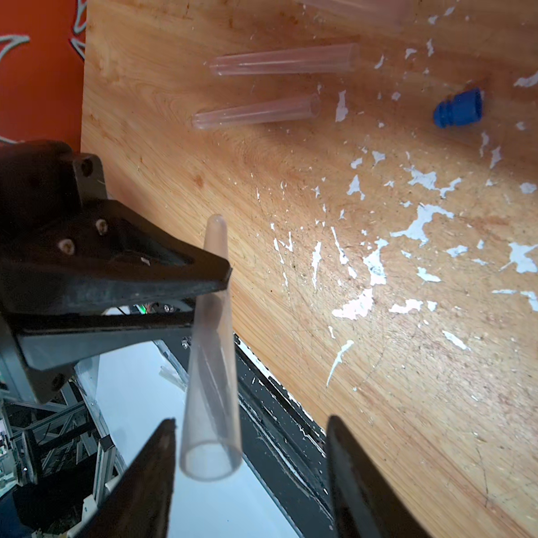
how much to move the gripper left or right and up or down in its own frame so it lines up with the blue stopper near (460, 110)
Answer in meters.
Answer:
0.110m to the right; 0.084m up.
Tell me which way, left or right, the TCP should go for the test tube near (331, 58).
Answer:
Right.
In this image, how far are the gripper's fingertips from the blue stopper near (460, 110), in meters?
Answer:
0.181m.
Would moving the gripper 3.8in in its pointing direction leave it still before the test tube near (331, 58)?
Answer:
Yep.
